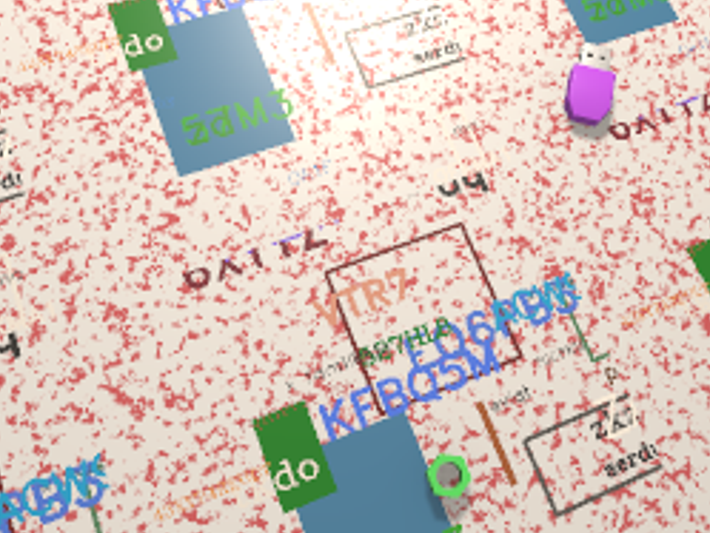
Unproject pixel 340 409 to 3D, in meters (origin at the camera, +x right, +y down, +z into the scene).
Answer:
(-0.004, 0.048, 0.240)

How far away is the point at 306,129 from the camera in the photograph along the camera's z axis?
0.892 ft

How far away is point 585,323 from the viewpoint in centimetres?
25.0

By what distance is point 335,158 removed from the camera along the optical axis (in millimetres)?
268

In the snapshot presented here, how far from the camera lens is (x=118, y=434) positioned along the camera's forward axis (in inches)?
9.36

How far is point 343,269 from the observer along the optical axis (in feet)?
0.838

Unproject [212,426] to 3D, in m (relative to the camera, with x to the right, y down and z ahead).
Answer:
(-0.046, 0.052, 0.239)

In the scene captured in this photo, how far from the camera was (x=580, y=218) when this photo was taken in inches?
10.34

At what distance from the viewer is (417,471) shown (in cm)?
23.4

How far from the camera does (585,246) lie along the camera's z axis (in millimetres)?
259
